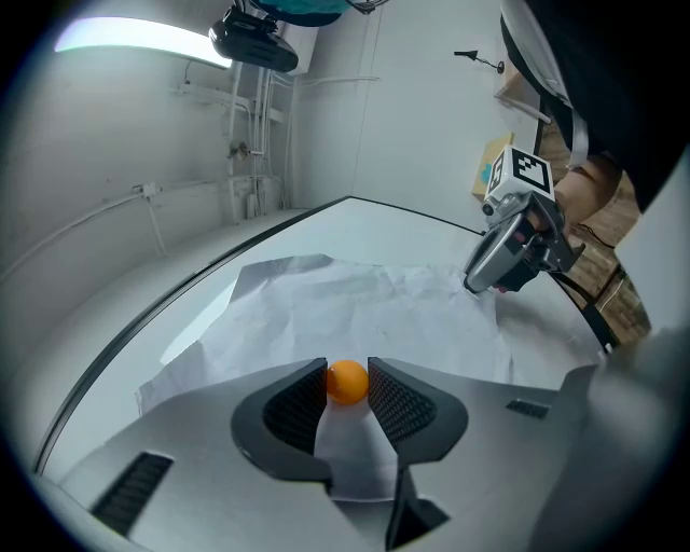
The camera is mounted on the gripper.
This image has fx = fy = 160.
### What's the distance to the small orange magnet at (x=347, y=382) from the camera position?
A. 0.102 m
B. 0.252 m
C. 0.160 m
A

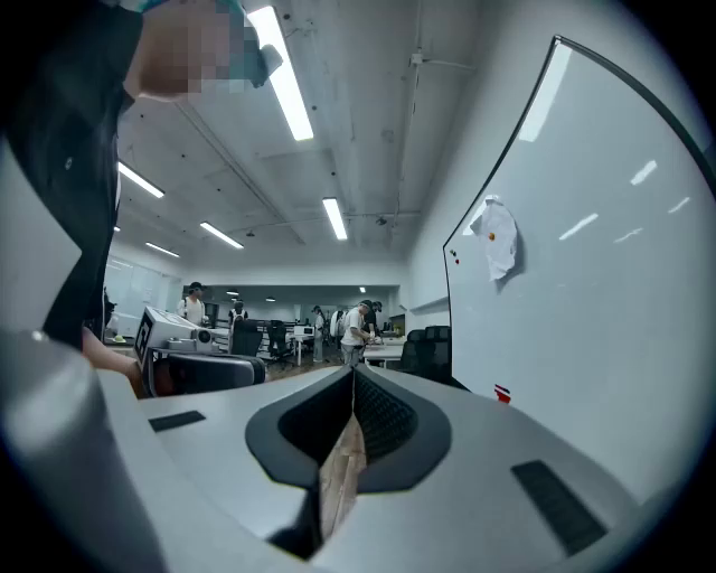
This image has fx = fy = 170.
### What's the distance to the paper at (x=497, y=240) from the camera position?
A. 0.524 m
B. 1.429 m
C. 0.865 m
A

